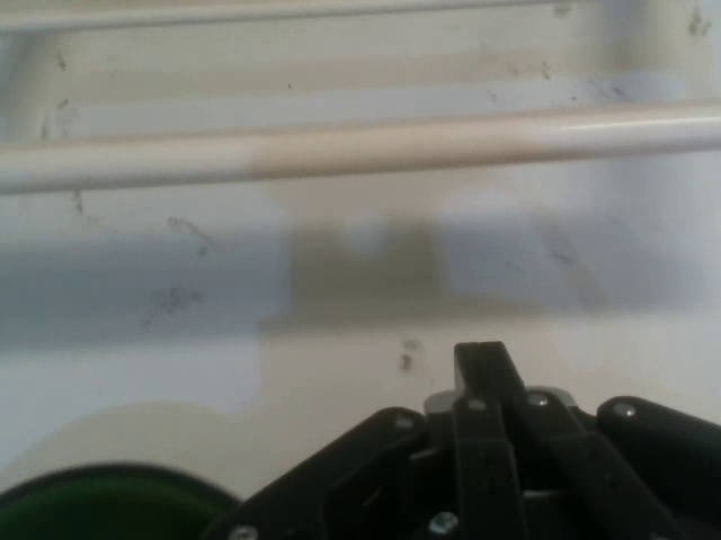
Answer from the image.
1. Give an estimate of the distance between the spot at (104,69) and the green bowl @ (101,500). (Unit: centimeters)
26.7
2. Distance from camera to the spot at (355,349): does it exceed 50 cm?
nope
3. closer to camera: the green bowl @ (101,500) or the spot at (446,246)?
green bowl @ (101,500)
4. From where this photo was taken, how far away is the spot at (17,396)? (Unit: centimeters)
30.5
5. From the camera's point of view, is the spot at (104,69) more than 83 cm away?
nope
